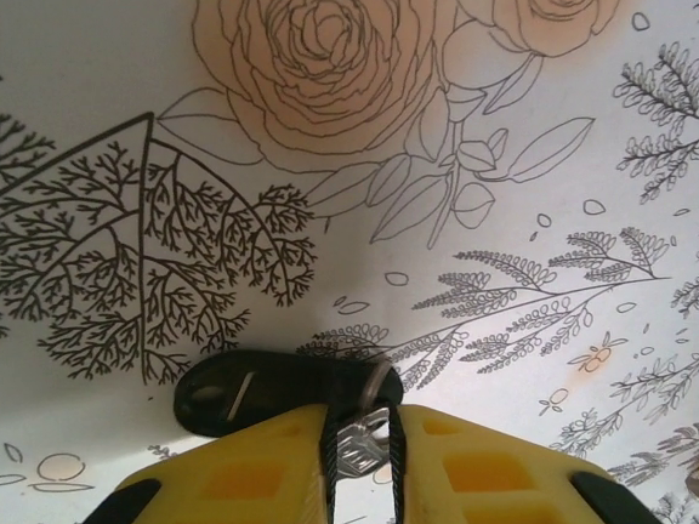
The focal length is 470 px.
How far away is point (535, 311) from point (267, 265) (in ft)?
0.218

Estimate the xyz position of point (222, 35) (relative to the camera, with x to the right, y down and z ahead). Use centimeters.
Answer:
(-1.8, -3.1, 6.5)

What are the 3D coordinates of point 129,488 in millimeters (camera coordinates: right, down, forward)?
(-30, 30, 64)

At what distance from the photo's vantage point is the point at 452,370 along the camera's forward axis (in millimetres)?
112

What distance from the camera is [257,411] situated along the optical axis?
0.307ft

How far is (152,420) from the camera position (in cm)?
9.1

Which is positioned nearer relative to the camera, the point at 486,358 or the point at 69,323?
the point at 69,323

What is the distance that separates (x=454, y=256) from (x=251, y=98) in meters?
0.050

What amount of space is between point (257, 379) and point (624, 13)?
96mm

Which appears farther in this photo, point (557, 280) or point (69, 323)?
point (557, 280)

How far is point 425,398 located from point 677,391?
9.9 centimetres

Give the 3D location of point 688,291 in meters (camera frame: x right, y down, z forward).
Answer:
(0.095, 0.008, 0.130)

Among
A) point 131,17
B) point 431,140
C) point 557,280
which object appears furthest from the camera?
point 557,280

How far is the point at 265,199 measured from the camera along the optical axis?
78 millimetres

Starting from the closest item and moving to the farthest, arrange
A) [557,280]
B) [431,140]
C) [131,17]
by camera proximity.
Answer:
[131,17]
[431,140]
[557,280]

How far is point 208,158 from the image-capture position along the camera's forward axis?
0.235ft

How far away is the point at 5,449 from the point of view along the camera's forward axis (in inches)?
3.28

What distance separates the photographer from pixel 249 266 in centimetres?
8.2

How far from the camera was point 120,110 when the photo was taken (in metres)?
0.065

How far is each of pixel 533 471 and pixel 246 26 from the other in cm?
7.3

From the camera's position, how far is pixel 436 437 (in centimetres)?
7.5

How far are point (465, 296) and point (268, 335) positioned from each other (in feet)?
0.140

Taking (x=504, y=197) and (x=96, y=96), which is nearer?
(x=96, y=96)
